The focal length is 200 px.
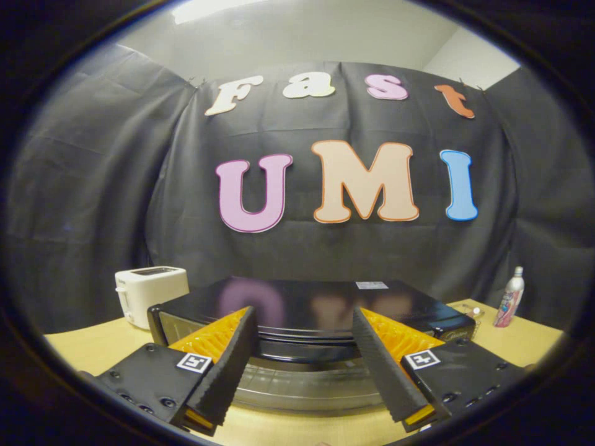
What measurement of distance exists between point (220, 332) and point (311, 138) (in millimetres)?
727

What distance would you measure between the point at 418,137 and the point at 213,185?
0.822 metres

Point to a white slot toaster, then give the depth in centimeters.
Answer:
(151, 291), 37.3 centimeters

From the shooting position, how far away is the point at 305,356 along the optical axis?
0.410 ft

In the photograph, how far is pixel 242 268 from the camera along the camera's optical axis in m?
0.683

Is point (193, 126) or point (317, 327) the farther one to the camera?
point (193, 126)

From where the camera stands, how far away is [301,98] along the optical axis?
2.370ft

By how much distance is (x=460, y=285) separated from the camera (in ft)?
1.753

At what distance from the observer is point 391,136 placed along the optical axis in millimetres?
631

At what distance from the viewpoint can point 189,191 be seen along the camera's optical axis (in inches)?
29.42

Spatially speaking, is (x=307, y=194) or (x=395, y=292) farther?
(x=307, y=194)

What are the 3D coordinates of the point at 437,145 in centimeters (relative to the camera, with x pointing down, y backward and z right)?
(-35.7, -59.4, 53.7)

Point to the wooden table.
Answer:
(92, 350)

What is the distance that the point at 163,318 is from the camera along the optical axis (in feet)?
0.516

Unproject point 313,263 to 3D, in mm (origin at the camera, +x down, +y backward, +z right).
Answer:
(149, -637, 50)

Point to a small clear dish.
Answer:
[470,310]

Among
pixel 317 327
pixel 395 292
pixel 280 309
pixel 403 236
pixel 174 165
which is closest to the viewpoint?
pixel 317 327

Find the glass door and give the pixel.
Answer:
(303, 387)

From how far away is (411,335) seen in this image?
87mm

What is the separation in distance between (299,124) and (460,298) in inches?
38.94

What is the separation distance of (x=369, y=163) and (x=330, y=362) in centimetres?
65.9

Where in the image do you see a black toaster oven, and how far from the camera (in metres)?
(309, 303), 0.229 metres
